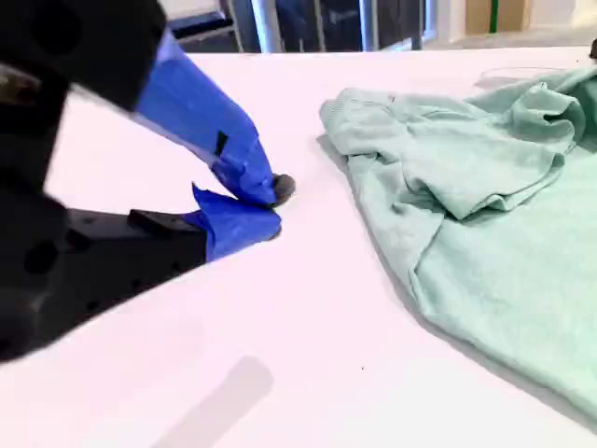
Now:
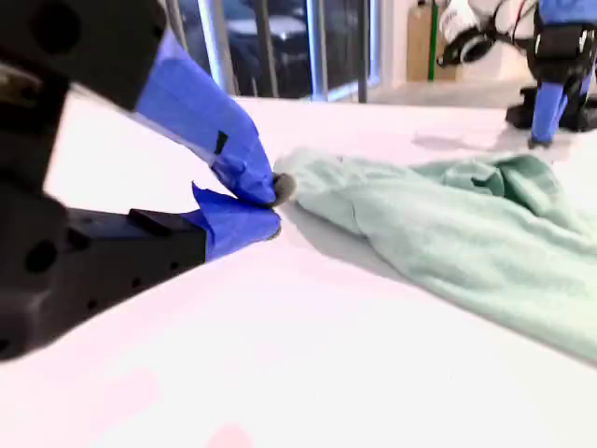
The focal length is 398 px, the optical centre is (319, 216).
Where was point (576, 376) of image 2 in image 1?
out of view
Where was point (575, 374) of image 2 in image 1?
out of view
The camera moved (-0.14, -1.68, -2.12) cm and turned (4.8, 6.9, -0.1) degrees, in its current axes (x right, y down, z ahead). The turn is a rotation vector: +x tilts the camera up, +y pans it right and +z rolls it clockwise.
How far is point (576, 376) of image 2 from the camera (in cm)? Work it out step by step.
Same point in image 1: out of view, so can't triangulate
Estimated depth ≈ 15.4 cm
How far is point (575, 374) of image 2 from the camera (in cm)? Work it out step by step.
Same point in image 1: out of view, so can't triangulate
Estimated depth ≈ 15.5 cm
